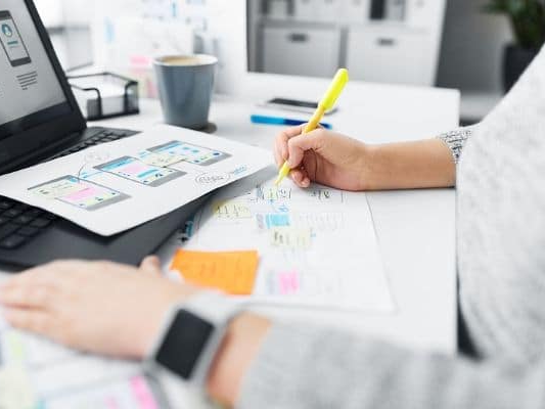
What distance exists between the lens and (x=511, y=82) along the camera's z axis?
281 centimetres

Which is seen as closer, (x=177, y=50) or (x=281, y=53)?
(x=177, y=50)

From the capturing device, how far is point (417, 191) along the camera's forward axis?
2.33ft

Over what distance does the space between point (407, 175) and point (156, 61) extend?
46cm

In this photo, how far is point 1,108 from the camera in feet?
2.30

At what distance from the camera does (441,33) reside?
297 cm

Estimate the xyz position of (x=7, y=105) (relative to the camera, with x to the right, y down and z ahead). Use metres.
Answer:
(-0.34, -0.13, 0.71)

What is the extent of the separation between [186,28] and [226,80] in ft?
0.47

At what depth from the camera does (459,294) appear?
1.63ft

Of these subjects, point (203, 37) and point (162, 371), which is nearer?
point (162, 371)

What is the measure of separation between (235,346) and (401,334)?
0.13m

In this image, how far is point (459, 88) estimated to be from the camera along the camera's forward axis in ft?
10.8

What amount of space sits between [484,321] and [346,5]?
8.91 feet

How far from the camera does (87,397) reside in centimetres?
36

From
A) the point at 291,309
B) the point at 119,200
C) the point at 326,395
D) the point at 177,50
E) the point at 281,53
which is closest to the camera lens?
the point at 326,395

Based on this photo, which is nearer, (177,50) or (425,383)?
(425,383)

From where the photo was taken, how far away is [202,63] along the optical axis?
934 millimetres

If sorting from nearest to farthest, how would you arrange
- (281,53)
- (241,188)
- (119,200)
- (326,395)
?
1. (326,395)
2. (119,200)
3. (241,188)
4. (281,53)

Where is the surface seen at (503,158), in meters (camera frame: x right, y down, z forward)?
(0.21, -0.04, 0.52)

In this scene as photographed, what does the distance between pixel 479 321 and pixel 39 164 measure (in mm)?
533

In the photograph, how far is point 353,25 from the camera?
116 inches

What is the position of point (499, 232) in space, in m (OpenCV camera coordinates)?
(0.18, 0.02, 0.46)

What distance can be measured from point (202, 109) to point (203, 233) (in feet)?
1.36
